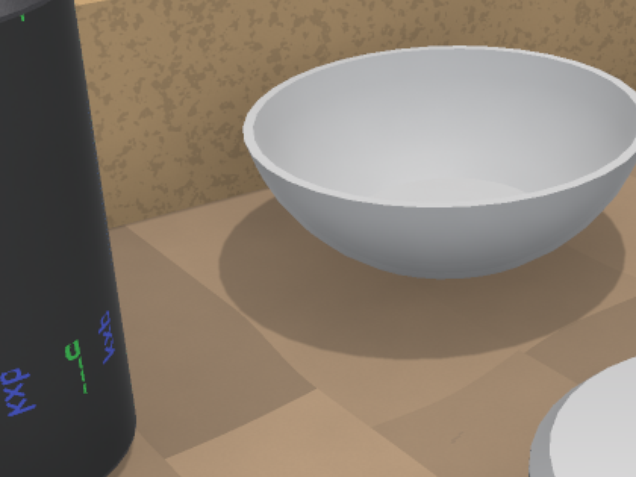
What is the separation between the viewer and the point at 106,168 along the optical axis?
430 millimetres

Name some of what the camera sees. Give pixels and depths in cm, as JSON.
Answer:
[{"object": "bowl", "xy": [447, 153], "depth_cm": 44.9}]

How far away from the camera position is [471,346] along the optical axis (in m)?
0.363

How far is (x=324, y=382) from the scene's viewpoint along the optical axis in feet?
1.158

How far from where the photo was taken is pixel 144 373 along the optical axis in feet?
1.190

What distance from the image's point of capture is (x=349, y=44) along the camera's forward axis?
0.449 m

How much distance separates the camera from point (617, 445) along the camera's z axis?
26.4 cm

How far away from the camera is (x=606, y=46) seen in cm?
49.6
